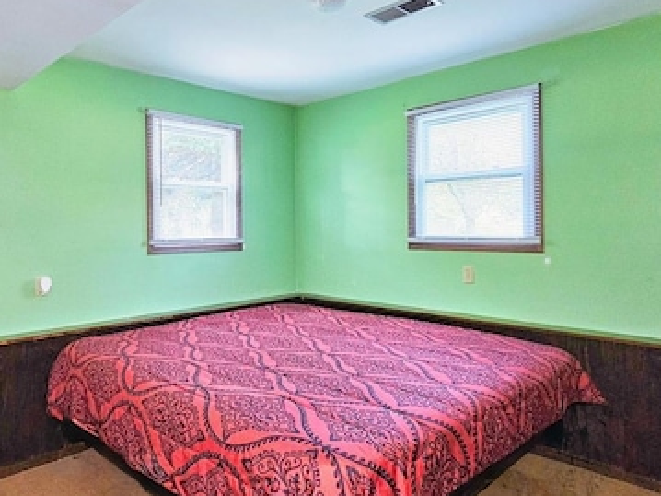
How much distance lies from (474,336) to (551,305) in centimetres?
51

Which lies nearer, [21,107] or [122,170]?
[21,107]

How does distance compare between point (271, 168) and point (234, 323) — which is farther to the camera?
point (271, 168)

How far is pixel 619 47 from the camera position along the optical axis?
2989mm

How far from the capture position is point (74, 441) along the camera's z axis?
9.05 ft

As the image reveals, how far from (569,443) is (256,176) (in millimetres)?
2651

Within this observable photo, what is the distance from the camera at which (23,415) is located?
8.32 feet

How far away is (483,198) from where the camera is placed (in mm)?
3480

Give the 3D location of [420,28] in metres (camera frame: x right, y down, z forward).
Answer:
(0.46, -1.18, 2.82)

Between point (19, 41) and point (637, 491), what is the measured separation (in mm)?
3495

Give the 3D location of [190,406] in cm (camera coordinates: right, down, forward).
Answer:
(-55, 61, 191)

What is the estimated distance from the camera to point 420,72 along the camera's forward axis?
3.63 m

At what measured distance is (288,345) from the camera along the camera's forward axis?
2787 millimetres

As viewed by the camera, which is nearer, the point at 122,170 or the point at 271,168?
the point at 122,170

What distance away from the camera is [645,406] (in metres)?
2.85

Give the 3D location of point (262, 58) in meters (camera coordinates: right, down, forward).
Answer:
(-0.44, -1.18, 3.09)

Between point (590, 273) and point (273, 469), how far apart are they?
2.27 m

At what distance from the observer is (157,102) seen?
3.32 metres

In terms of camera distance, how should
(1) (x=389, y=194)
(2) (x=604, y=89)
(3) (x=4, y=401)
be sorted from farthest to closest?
(1) (x=389, y=194)
(2) (x=604, y=89)
(3) (x=4, y=401)

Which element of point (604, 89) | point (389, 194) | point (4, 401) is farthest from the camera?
point (389, 194)

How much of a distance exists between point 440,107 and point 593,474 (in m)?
2.26

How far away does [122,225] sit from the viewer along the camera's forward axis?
10.3 feet

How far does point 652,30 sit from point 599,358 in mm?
1697
